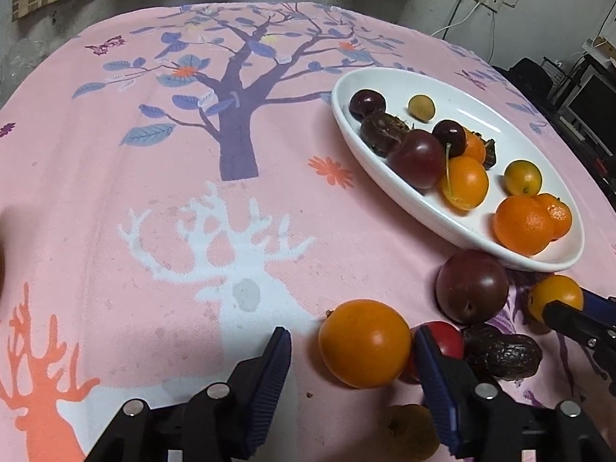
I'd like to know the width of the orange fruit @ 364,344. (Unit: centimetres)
3.7 cm.
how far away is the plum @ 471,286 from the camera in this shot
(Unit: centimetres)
14.2 cm.
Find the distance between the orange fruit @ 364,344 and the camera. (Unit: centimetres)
10.6 cm.
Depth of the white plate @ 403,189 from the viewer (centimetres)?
15.0 cm.
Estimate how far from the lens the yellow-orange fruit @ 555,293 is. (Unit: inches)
6.2 in.
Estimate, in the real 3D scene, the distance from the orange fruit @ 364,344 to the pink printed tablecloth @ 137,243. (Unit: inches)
4.9 in.
